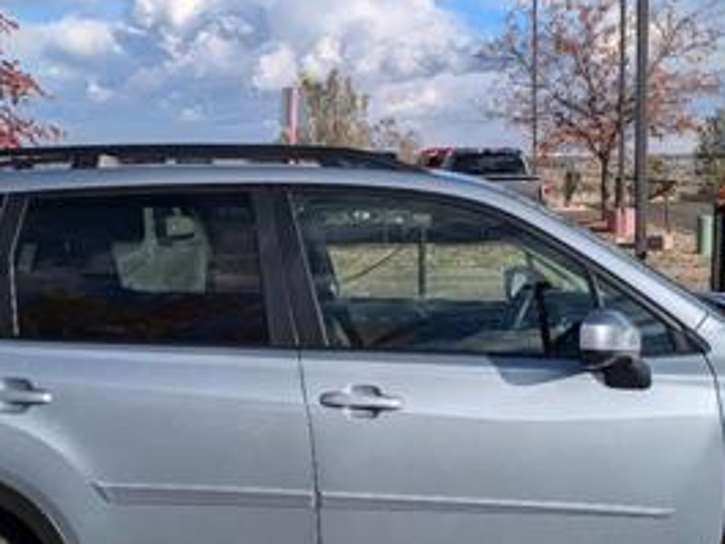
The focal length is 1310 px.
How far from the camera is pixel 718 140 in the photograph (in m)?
46.3

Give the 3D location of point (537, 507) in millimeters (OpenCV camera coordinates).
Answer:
(493, 661, 3700)

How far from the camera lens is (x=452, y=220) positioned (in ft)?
12.9

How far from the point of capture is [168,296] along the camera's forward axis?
3853 millimetres

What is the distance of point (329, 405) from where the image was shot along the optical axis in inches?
145

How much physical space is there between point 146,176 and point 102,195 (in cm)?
15

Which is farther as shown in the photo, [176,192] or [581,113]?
[581,113]

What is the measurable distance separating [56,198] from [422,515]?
145cm

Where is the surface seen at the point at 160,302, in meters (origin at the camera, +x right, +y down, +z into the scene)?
(-0.60, 0.09, 3.85)

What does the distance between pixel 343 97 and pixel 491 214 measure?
142ft

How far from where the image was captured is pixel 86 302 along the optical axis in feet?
12.6

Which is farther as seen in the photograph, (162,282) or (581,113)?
(581,113)

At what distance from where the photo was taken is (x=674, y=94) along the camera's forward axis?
30.6 meters

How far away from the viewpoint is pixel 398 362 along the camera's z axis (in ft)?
12.3

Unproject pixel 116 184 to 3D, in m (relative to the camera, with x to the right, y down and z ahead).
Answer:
(-0.75, -0.27, 3.97)

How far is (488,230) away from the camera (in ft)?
13.0

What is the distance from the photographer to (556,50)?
3143 cm

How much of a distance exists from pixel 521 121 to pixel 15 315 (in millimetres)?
31955

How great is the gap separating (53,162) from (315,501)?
4.60ft

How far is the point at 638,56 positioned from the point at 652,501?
48.0ft

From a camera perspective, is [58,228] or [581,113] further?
[581,113]
